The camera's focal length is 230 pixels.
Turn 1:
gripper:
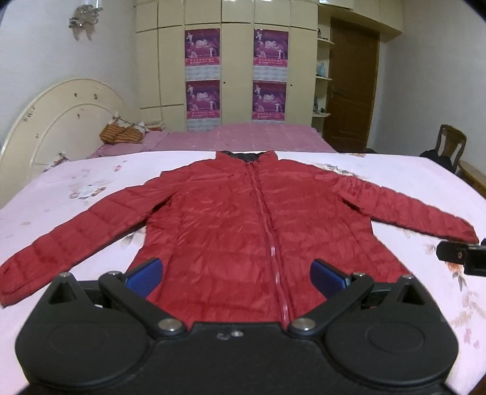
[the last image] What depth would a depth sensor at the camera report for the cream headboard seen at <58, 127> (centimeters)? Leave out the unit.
103
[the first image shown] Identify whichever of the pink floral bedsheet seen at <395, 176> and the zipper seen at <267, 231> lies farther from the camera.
pink floral bedsheet
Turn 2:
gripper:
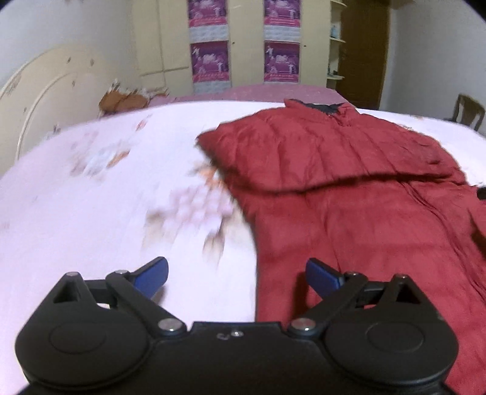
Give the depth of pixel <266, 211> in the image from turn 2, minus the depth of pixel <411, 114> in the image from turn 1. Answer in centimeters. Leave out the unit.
-182
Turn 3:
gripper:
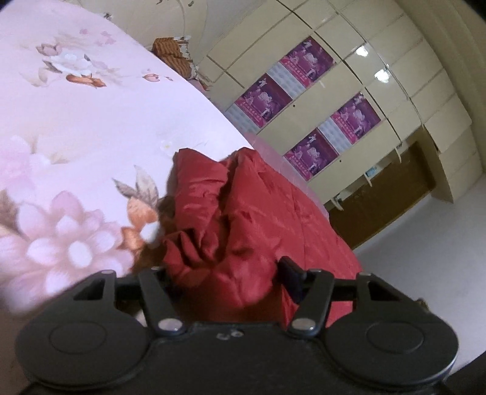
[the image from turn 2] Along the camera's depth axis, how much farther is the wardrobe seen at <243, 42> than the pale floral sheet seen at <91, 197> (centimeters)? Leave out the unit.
160
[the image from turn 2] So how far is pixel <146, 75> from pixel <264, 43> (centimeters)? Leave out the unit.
126
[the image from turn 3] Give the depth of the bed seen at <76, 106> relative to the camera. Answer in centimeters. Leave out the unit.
14
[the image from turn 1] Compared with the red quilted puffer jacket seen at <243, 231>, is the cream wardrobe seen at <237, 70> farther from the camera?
Yes.
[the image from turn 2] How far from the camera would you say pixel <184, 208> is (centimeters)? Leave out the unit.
24
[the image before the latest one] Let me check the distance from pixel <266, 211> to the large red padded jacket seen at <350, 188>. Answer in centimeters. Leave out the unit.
11
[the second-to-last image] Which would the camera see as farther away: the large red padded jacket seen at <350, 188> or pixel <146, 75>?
pixel <146, 75>
